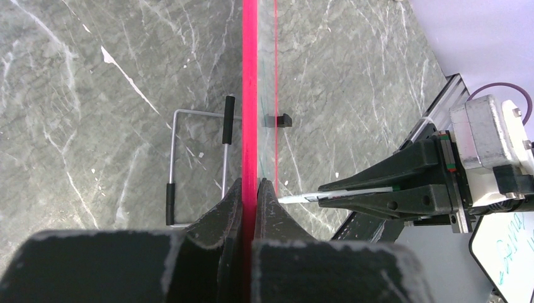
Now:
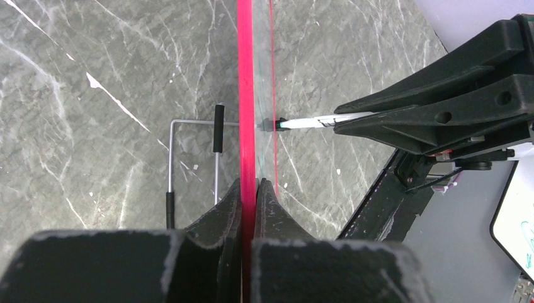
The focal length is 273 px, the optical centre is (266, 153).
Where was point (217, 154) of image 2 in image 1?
[226, 144]
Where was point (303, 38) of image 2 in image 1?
[314, 41]
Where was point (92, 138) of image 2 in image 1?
[100, 114]
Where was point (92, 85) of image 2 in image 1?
[106, 60]
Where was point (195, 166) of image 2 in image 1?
[201, 154]
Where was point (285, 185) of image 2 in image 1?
[286, 182]
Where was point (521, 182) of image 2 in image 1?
hidden
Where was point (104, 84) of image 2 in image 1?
[118, 60]
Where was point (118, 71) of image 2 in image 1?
[133, 49]
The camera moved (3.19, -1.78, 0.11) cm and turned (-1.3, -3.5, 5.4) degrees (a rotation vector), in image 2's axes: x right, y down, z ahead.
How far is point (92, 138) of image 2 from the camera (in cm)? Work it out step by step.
In image 1: (100, 114)
Lens distortion: small
Without the rotation = (100, 114) rotated by (1.3, 3.5, -5.4) degrees = (119, 124)
Disparity in x = 119 − 92 = 27 px
Pixels from centre = 119 − 266 = -147 px
Depth = (focal length × move right − pixels from centre × move ahead) ÷ disparity = (273 × 3.19 − (-147) × 0.11) ÷ 27 = (870.87 − (-16.17)) ÷ 27 = 887.04 ÷ 27 = 32.9 cm
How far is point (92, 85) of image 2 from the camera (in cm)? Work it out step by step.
In image 1: (106, 60)
Lens distortion: small
Without the rotation = (106, 60) rotated by (1.3, 3.5, -5.4) degrees = (119, 71)
Disparity in x = 119 − 92 = 27 px
Pixels from centre = 119 − 266 = -147 px
Depth = (focal length × move right − pixels from centre × move ahead) ÷ disparity = (273 × 3.19 − (-147) × 0.11) ÷ 27 = (870.87 − (-16.17)) ÷ 27 = 887.04 ÷ 27 = 32.9 cm
